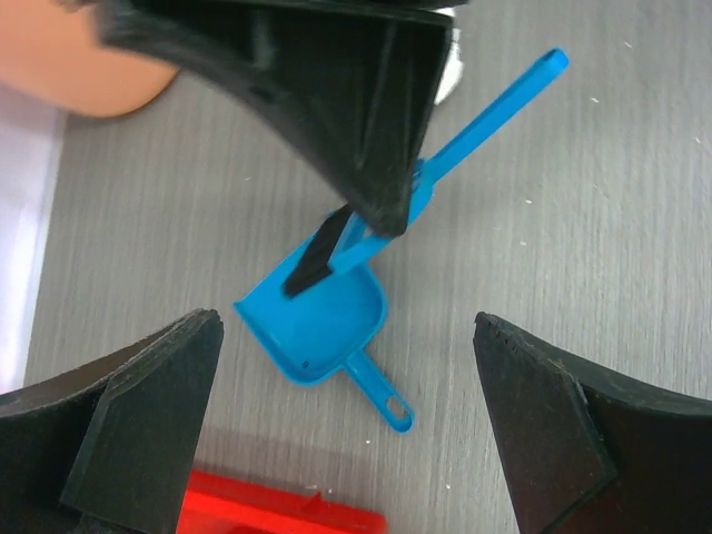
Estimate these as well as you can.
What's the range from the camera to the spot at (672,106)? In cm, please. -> Looks like 32.8 cm.
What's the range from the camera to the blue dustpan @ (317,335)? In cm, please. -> Looks like 39.1 cm.
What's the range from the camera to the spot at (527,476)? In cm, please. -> Looks like 10.6 cm.
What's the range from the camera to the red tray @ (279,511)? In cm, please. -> Looks like 31.7 cm.
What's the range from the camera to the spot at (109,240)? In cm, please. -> Looks like 47.8 cm.
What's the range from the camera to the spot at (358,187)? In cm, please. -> Looks like 15.8 cm.
